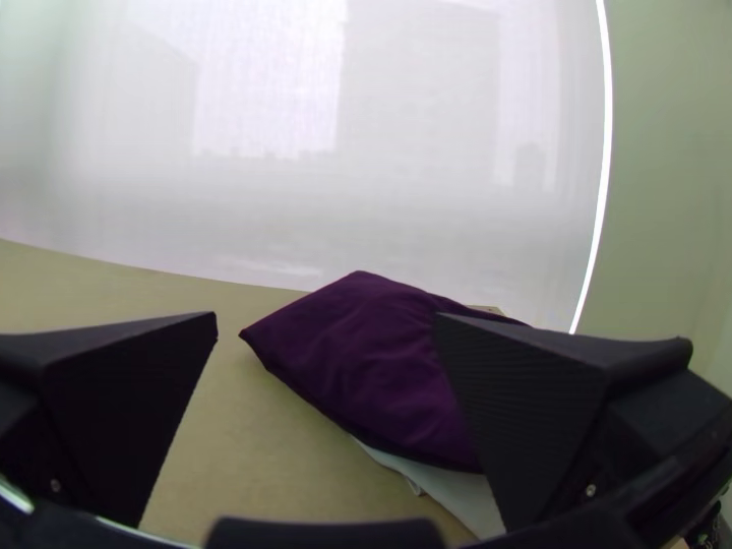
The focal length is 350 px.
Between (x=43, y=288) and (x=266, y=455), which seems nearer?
(x=266, y=455)

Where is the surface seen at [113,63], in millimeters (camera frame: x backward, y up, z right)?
(-522, 463, -562)

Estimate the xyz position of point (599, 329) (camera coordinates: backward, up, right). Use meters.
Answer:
(-0.763, -0.163, 0.615)

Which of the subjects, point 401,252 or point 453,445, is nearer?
point 453,445

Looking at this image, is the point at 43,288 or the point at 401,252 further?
the point at 401,252

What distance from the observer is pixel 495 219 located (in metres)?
0.660

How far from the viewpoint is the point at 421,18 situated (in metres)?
0.535

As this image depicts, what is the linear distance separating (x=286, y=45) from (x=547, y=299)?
0.769 m

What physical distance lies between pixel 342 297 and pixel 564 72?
0.672m

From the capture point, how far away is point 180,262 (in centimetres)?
66.8

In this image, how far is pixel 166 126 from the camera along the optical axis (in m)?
0.579

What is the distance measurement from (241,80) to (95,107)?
383 millimetres

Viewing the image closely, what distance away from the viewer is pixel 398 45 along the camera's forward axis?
553 mm

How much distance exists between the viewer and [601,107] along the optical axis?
593 millimetres

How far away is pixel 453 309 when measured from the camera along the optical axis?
352 millimetres

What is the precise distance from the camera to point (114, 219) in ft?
2.078

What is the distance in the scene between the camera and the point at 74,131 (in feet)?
1.845

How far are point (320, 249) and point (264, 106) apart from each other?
0.297 m

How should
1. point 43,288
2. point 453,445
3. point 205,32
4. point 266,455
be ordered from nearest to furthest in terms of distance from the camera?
point 453,445 → point 266,455 → point 43,288 → point 205,32

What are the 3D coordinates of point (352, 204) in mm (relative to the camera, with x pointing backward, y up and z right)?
(-643, 130, -25)

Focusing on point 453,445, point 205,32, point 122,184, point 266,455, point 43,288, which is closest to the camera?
point 453,445

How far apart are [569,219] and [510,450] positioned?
74.4 centimetres

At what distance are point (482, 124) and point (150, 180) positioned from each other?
686 millimetres
